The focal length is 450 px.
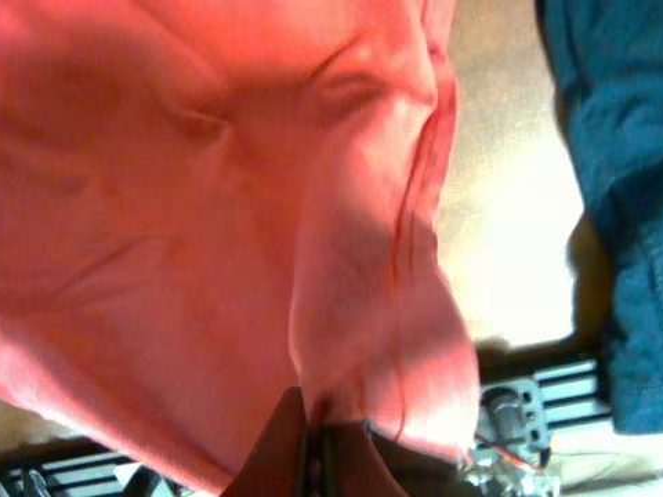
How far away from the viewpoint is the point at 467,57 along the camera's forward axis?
284mm

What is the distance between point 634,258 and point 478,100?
0.476ft

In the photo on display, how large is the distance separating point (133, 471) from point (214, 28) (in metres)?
0.398

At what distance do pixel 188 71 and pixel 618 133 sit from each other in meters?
0.264

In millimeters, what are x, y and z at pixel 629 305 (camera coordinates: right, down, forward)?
(201, 39, 310)

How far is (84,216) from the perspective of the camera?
0.284 metres

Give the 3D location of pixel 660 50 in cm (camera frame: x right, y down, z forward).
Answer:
(18.6, -11.2, 25.8)

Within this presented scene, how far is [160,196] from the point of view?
0.931 feet

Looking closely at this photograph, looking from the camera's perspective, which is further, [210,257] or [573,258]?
[573,258]

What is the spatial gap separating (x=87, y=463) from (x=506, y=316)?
41.2cm

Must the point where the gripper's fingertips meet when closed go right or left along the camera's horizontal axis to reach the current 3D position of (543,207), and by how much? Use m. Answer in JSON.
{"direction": "right", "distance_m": 0.149}

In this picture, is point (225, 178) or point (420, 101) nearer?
point (420, 101)

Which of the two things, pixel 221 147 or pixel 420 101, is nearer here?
pixel 420 101

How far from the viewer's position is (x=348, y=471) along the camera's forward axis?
0.060 meters

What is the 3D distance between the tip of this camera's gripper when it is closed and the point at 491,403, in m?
0.279

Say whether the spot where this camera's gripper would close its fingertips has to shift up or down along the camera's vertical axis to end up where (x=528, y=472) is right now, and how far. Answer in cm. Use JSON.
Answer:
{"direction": "down", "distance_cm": 14.4}

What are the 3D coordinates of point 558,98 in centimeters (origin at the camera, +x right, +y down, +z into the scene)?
(14.3, -9.4, 28.7)

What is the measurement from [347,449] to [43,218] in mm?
292

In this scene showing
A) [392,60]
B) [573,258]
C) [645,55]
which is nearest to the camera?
[392,60]

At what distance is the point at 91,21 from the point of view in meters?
0.254

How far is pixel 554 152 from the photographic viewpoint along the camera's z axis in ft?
0.979

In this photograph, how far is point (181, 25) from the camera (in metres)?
0.251

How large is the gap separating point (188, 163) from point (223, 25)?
0.274 ft

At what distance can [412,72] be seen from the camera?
237 mm

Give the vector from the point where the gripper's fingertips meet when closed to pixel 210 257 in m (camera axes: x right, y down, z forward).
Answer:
(-0.073, -0.029, 0.189)

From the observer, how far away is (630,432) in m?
0.340

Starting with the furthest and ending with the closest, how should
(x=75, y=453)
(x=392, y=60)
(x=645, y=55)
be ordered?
1. (x=75, y=453)
2. (x=645, y=55)
3. (x=392, y=60)
